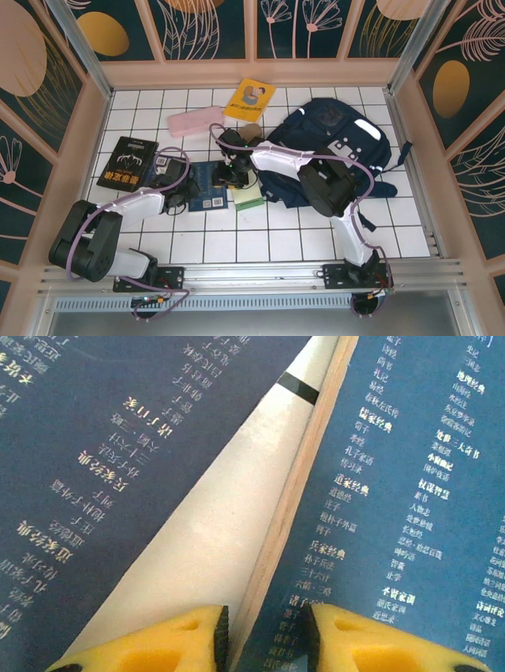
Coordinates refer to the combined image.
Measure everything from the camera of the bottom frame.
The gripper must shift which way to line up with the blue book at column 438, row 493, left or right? Right.
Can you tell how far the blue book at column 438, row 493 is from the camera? 0.103 metres.
